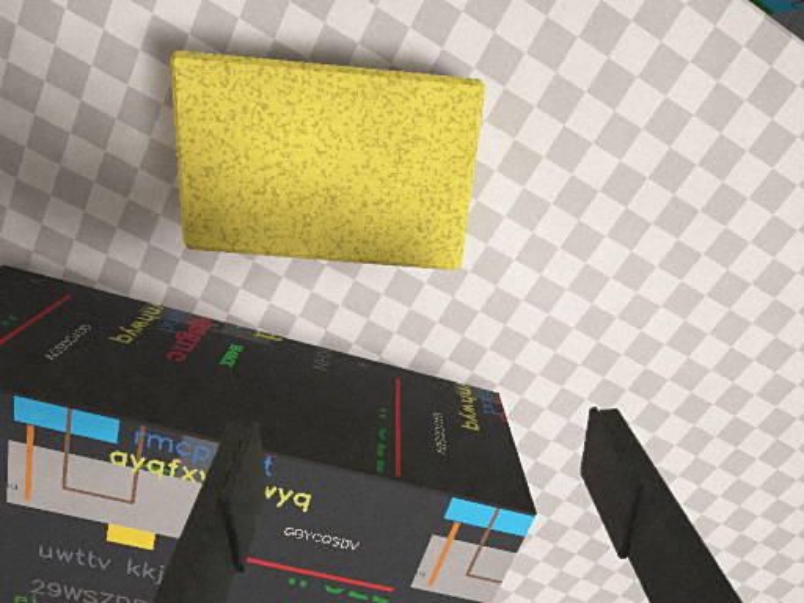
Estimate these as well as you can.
The box at pixel column 153, row 426 lies to the gripper's left.
The gap from the gripper tips to the sponge at pixel column 324, row 160 is around 94 mm.
To line the gripper up with the point at column 149, row 30, it needs to move 89 mm left.
